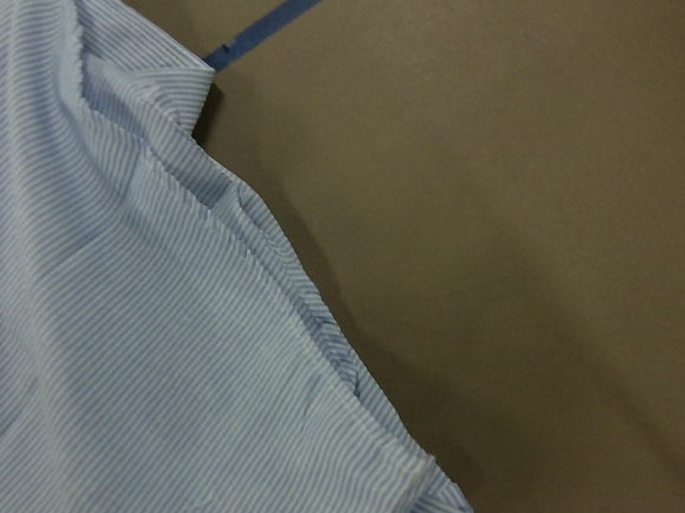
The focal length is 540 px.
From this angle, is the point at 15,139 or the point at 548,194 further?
the point at 15,139

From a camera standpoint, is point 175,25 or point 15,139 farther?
point 175,25

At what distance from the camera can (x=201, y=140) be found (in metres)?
0.240

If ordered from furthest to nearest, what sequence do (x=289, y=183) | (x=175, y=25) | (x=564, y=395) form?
(x=175, y=25) → (x=289, y=183) → (x=564, y=395)

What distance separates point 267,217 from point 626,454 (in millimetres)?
157

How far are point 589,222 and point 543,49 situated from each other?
7.0 centimetres

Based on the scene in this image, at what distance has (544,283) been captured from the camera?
201 millimetres

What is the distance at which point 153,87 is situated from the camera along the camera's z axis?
226 mm

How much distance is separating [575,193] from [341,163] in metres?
0.091

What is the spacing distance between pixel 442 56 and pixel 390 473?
16.0 centimetres

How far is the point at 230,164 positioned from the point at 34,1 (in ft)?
0.367

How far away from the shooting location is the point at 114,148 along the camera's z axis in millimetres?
223

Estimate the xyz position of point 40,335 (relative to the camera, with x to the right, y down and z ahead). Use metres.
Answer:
(-0.119, 0.031, 0.214)

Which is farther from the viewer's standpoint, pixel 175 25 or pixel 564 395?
pixel 175 25

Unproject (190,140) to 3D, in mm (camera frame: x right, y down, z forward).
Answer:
(-61, -47, 220)

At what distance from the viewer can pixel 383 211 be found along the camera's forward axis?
218 millimetres

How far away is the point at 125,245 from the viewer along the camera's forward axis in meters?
0.218

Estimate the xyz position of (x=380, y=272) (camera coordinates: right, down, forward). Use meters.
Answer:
(0.015, 0.007, 0.215)

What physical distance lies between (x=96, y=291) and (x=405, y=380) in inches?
4.98

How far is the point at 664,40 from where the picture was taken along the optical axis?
0.666 feet

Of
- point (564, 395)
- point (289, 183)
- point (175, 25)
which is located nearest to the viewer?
point (564, 395)

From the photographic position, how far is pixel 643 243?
19.6 centimetres

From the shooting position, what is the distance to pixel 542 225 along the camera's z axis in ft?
0.669
